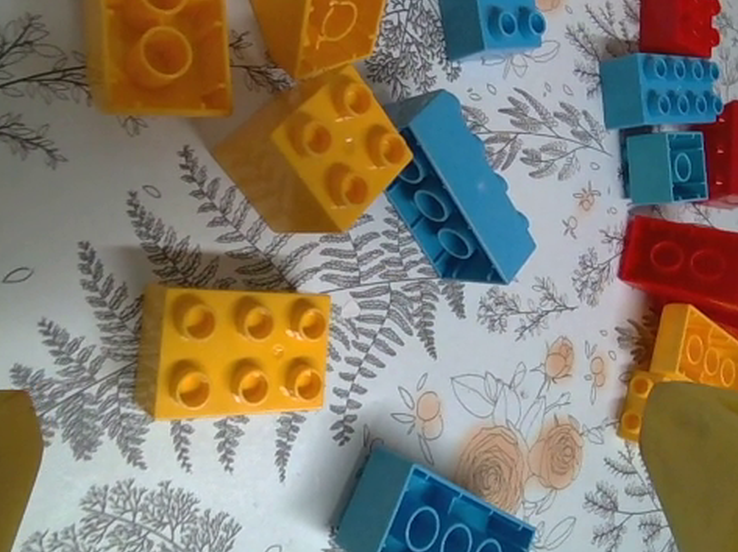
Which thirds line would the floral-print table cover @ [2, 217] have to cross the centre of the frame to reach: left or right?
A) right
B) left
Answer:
A
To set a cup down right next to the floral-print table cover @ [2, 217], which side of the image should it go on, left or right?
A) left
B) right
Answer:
A
